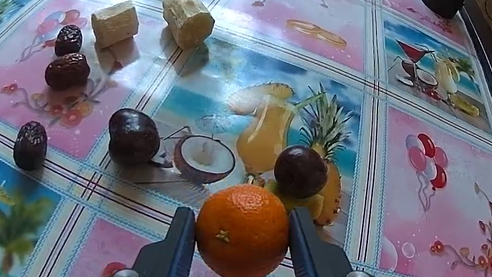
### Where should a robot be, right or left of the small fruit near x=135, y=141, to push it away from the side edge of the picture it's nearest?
Left

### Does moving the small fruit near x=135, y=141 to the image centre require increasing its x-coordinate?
Yes

